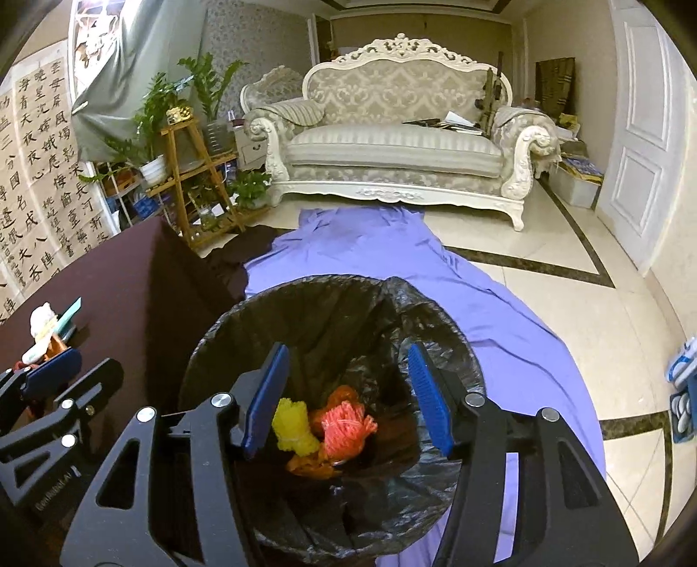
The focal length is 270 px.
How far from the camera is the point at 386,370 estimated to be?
0.947 feet

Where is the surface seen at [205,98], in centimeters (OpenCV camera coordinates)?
(-77.3, -98.4, 103.4)

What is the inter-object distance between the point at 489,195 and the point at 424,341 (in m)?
1.350

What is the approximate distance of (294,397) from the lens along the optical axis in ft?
1.057

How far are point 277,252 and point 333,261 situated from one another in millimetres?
314

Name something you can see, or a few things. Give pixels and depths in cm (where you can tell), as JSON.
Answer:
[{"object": "purple sheet", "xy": [384, 257], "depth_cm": 122.2}, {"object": "tiled floor", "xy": [566, 271], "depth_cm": 106.1}, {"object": "cream carved sofa", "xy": [392, 144], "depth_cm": 127.0}, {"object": "lined bin", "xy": [244, 323], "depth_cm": 27.5}, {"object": "white panelled door", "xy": [636, 144]}, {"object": "wooden plant stand", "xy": [192, 175], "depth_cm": 116.5}]

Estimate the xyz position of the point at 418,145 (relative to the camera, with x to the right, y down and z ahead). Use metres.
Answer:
(0.356, -0.713, 1.232)

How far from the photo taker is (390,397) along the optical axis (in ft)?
0.925

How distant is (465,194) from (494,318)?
2.482ft

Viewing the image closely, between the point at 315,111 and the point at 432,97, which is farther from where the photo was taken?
the point at 315,111

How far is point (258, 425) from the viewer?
2.79 inches

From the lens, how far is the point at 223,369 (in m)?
0.253

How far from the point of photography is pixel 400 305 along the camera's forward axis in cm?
27.0

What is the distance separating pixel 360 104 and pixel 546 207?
1.593 meters

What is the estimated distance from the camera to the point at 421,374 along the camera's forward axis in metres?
0.098

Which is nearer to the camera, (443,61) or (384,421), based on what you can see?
(384,421)

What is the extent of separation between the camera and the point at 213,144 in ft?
3.928

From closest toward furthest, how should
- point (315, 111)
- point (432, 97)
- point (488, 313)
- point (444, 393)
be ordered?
point (444, 393), point (488, 313), point (432, 97), point (315, 111)
